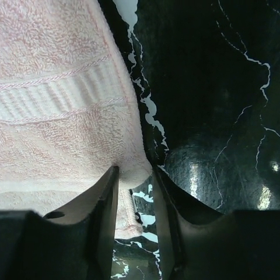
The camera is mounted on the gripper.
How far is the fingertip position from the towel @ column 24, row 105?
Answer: ~0.076 m
